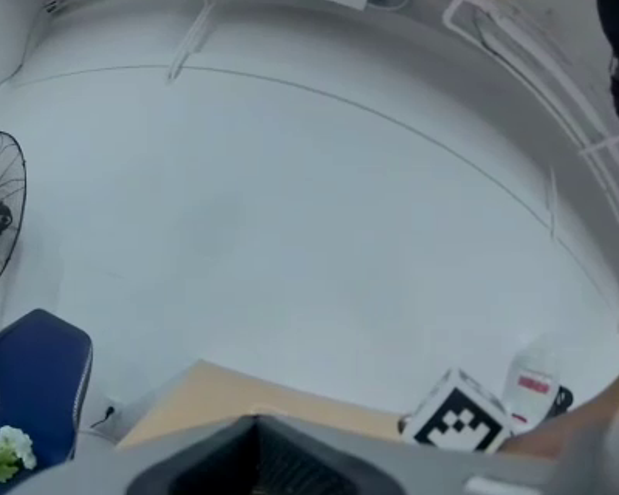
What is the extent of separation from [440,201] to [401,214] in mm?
269

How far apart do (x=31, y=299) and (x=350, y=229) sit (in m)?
1.594

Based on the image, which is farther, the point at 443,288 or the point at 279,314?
the point at 443,288

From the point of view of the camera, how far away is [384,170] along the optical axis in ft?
3.803

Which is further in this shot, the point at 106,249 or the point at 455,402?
the point at 106,249

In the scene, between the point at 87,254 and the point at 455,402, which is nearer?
the point at 455,402

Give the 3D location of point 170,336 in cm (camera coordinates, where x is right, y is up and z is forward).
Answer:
(-54.9, -34.7, 77.5)

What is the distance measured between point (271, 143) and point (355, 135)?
0.413 meters

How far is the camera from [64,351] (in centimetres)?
36.4

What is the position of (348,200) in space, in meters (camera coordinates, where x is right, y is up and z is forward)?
(0.175, 0.208, 1.075)

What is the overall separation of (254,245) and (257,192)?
0.231 meters

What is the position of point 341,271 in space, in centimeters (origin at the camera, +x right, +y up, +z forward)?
(13.3, -9.8, 99.5)

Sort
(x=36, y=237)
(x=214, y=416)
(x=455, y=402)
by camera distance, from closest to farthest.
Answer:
(x=455, y=402)
(x=214, y=416)
(x=36, y=237)

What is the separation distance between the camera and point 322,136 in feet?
3.691

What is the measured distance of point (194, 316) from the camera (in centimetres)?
81.6

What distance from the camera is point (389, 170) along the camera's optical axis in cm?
116.6

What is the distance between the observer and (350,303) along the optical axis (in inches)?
38.41

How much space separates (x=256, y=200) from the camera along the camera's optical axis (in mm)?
979

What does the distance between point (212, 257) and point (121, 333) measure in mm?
526

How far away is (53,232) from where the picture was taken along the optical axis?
0.729 m

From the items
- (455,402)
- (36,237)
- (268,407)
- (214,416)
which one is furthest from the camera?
(36,237)

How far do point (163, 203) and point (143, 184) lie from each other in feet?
0.484

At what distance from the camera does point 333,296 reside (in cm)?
96.5
